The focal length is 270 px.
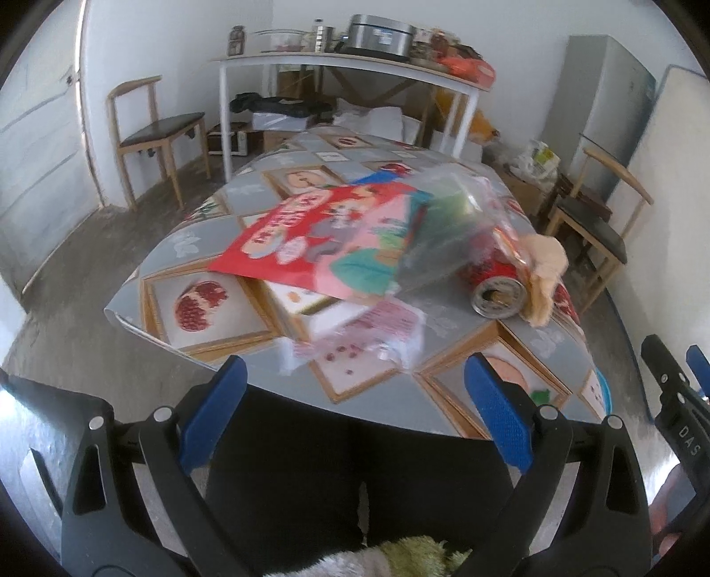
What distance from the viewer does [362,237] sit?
0.187m

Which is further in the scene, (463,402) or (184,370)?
(184,370)

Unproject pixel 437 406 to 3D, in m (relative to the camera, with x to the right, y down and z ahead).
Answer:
(0.066, 0.101, 0.199)

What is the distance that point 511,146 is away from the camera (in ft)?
5.847

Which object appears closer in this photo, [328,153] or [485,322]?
[485,322]

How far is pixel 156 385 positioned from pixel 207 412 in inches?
30.32

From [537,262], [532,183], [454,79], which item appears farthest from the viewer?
[532,183]

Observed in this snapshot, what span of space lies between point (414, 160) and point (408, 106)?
4.897ft

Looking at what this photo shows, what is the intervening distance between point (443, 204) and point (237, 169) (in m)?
1.653

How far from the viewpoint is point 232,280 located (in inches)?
10.23

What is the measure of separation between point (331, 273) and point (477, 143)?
6.418 feet

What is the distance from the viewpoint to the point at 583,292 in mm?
1154

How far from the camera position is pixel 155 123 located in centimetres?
101.3

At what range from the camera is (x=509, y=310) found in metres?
0.261

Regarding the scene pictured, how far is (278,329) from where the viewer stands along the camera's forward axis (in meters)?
0.231

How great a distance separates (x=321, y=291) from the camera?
0.579 feet

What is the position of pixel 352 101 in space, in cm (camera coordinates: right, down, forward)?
(-3.2, -133.5, 169.4)

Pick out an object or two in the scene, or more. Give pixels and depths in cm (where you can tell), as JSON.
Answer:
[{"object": "crumpled beige paper", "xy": [546, 266], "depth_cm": 23.6}, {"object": "clear plastic bag", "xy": [448, 221]}, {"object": "table", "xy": [147, 270], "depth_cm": 24.7}, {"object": "red can", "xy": [496, 289], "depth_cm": 25.1}, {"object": "small pink wrapper", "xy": [381, 328], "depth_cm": 20.3}, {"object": "red printed snack bag", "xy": [310, 239], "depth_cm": 20.7}]
